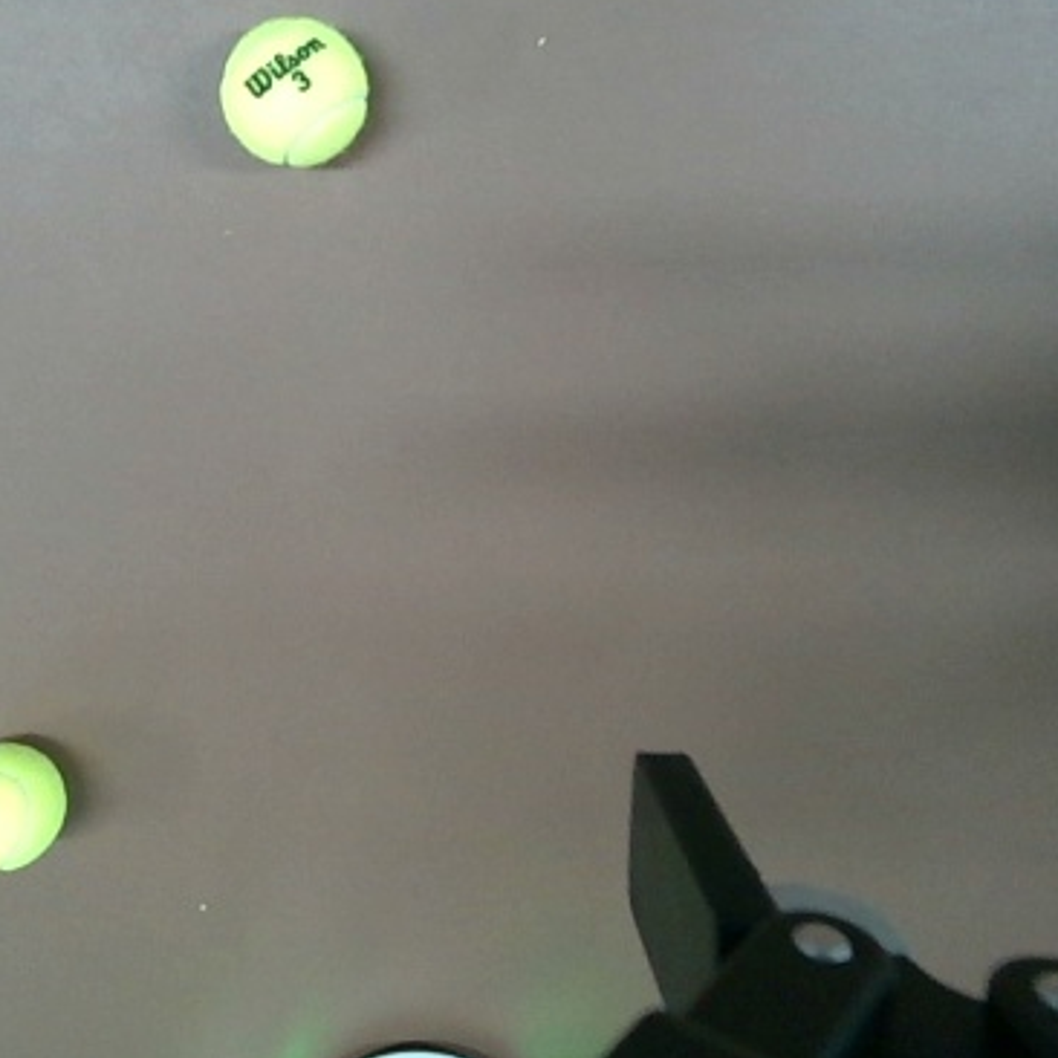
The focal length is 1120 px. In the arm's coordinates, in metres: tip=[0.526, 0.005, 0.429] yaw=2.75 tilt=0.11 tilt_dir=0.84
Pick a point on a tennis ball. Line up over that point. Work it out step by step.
Tennis ball: at (296, 88)
Spot straight below the gripper: (382, 354)
Offset right in the picture ≈ -0.034 m
Offset up in the picture ≈ 0.132 m
Picture right, in the arm's axes = (cos(yaw), sin(yaw)) = (cos(2.75), sin(2.75)) = (-0.924, 0.382)
Picture up, in the arm's axes = (-sin(yaw), cos(yaw)) = (-0.382, -0.924)
Move = offset right × picture right + offset up × picture up = -0.034 × (-0.924, 0.382) + 0.132 × (-0.382, -0.924) = (-0.019, -0.135) m
New position = tip + move = (0.526, 0.005) + (-0.019, -0.135) = (0.507, -0.130) m
Distance to move = √((-0.019)² + (-0.135)²) = 0.136 m
Lined up before the move (within 0.02 m)? 0.136 ≥ 0.02, so no
